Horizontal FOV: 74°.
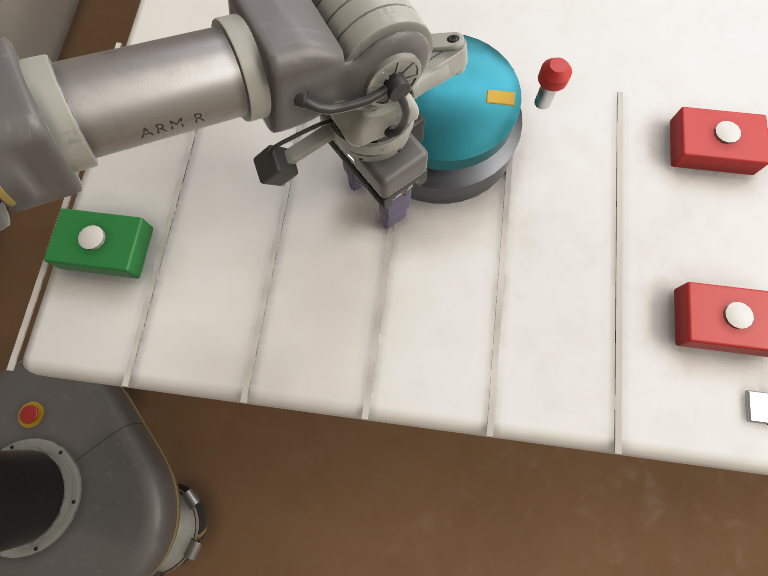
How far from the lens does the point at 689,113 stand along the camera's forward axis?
55.1 centimetres

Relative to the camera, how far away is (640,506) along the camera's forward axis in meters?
1.13

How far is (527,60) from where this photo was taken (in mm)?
608

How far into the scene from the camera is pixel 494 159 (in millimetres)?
526

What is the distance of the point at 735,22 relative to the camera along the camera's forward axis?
2.024 feet

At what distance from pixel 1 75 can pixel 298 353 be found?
13.20 inches

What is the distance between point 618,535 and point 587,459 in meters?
0.17

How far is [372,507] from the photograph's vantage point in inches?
44.89

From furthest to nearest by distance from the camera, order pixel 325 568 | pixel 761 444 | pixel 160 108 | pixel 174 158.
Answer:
pixel 325 568
pixel 174 158
pixel 761 444
pixel 160 108

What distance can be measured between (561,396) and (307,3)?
40.1 cm

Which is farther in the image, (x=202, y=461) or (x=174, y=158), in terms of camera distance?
(x=202, y=461)

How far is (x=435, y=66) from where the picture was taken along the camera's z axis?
401mm

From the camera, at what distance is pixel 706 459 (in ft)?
1.58

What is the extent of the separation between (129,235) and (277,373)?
20.8 cm

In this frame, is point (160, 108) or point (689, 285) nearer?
point (160, 108)

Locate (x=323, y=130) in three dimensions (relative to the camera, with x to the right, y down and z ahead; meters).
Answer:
(-0.047, -0.123, 0.401)

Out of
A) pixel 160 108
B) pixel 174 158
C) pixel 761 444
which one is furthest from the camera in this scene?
pixel 174 158

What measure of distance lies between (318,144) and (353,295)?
17.7 cm

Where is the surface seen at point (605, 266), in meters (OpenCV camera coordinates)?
(0.231, -0.022, 0.534)

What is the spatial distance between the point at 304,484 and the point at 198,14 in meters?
0.94

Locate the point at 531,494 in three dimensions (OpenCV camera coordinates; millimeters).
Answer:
(329, 460, 1141)

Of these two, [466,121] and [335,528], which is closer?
[466,121]

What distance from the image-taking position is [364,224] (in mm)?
553
